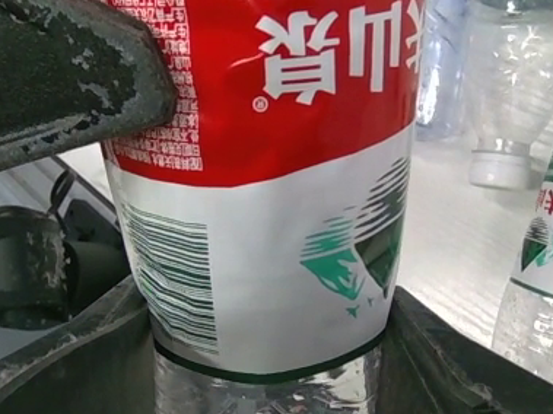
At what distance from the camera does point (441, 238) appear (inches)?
16 in
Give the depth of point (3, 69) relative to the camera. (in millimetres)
91 mm
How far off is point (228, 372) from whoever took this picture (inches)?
4 in
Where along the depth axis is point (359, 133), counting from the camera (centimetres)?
9 cm
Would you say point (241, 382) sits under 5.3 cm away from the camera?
no
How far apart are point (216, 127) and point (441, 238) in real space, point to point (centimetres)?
33 cm
